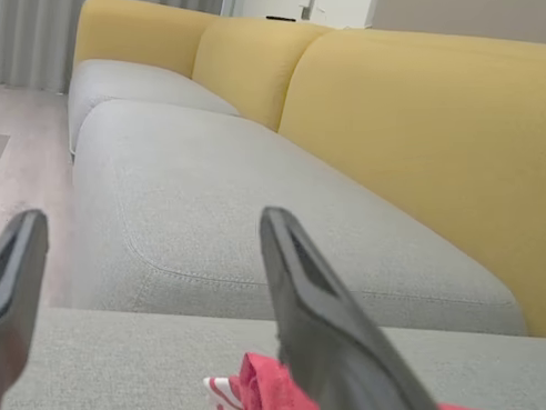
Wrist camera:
Query: what is distance between point (x=131, y=16) and point (x=321, y=386)
[m] Roughly is fine.
Result: 2.8
Query: Taking depth into account, what's the distance between point (x=388, y=175) and point (x=486, y=23), in m? Roughly is fine.
Result: 0.6
Query: Looking from the camera, how much further away is point (x=486, y=23) than point (x=189, y=387), in m? Roughly is fine.
Result: 1.1
Query: Between point (x=344, y=106) and point (x=189, y=387), how far is it, in m? Roughly is fine.
Result: 1.1
Query: Distance to point (x=344, y=106) exceeds distance to point (x=321, y=386) by how much, in m? Roughly is fine.
Result: 1.3
